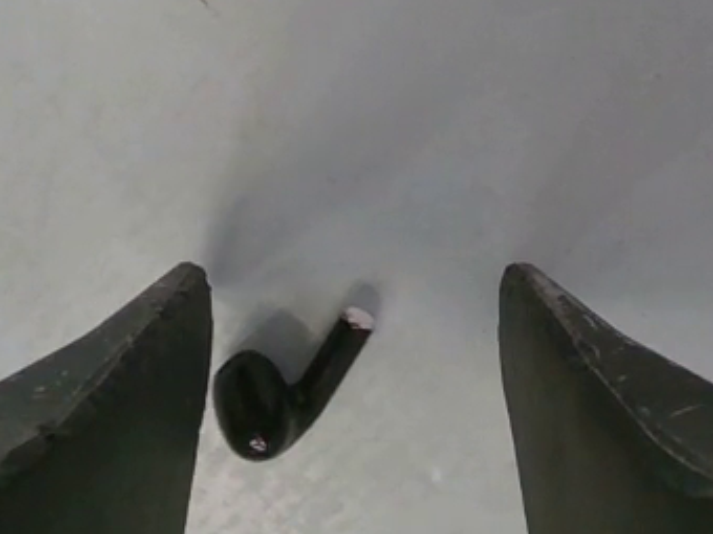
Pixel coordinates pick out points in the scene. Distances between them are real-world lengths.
From the point at (525, 9) to the point at (414, 300) it is 5.2 centimeters.
Taking depth into account, the point at (267, 453) and the small black stemmed earbud at (279, 392) are 1.1 centimeters apart.
The straight-line distance between the point at (558, 183) and the point at (124, 447) is 8.2 centimeters.
The small black stemmed earbud at (279, 392) sits 15.6 centimeters from the camera.
Of the pair the point at (124, 447) and the point at (250, 488), the one farther out is the point at (250, 488).
From the viewpoint of this photo, the point at (558, 183) is 14.6 centimeters away.
The real-world distance between the point at (282, 13) and the point at (250, 488) is approximately 8.7 centimeters.
In this image, the depth of the point at (267, 453) is roughly 15.9 centimeters.
